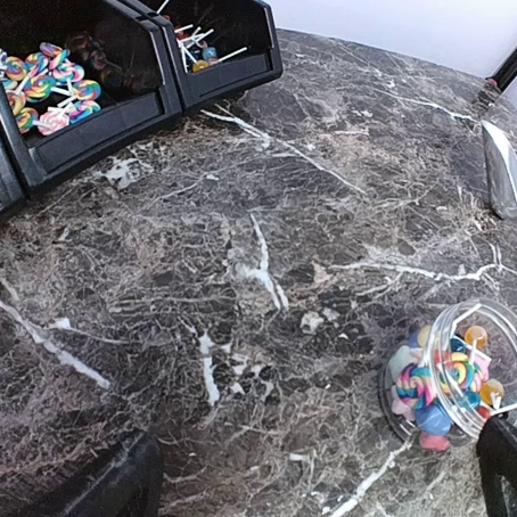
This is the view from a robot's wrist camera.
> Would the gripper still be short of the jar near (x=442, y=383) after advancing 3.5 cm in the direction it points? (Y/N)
Y
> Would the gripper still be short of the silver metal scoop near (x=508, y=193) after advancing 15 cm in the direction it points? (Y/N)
Y
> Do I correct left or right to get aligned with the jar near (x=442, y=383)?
Right
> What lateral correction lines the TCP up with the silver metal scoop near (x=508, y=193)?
19.5 cm right
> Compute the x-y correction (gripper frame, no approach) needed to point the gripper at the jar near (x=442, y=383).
6.4 cm right, 5.3 cm down
